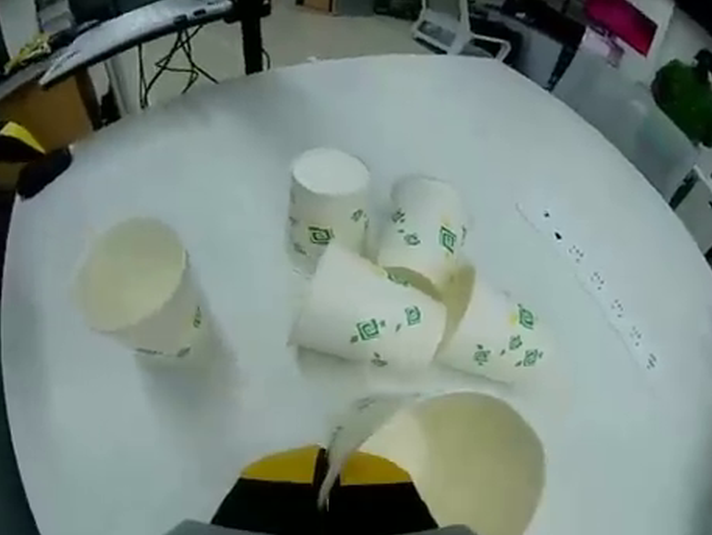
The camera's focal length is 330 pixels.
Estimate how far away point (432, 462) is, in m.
0.12
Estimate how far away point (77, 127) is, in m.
1.16
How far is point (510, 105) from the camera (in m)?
0.51
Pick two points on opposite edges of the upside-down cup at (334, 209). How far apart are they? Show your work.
Actual size ≈ 5.5 cm
Edge pixels: (289, 209), (368, 209)
Apparent size = 368 - 289 = 79 px
